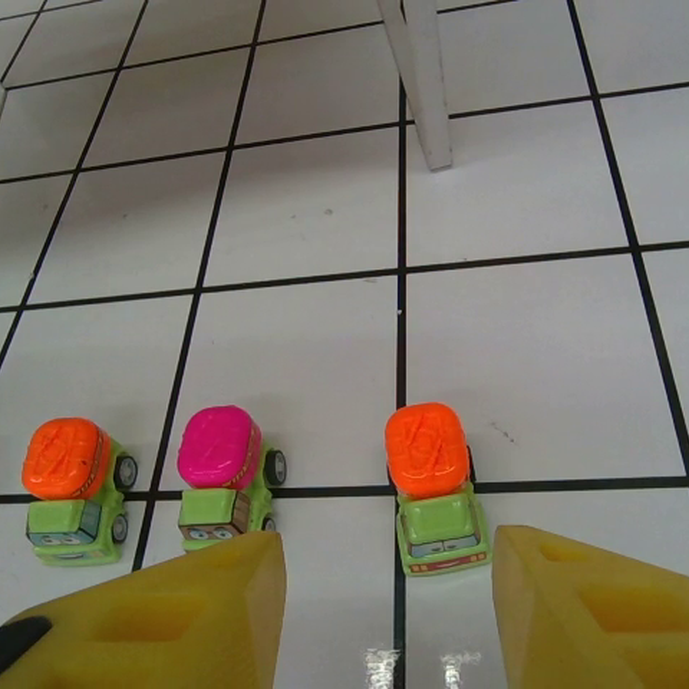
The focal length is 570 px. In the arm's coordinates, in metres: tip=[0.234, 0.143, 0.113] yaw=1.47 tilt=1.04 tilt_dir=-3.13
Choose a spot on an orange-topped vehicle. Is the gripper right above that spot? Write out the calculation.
Orange-topped vehicle: pixel (429, 481)
Going straight down, the gripper lands at: (452, 631)
Offset right in the picture: about -0.001 m
Offset up in the picture: about 0.037 m
Picture right, in the arm's axes = (cos(yaw), sin(yaw)) = (cos(1.47), sin(1.47)) = (0.101, 0.995)
Picture up, in the arm's axes = (-sin(yaw), cos(yaw)) = (-0.995, 0.101)
Move = offset right * picture right + offset up * picture up = -0.001 * (0.101, 0.995) + 0.037 * (-0.995, 0.101) = (-0.037, 0.003) m
Goal = tip + move = (0.234, 0.143) + (-0.037, 0.003) = (0.197, 0.146) m
Length of the move = sqrt((-0.037)^2 + 0.003^2) = 0.037 m
Lined up (within 0.02 m)? 0.037 >= 0.02, so no
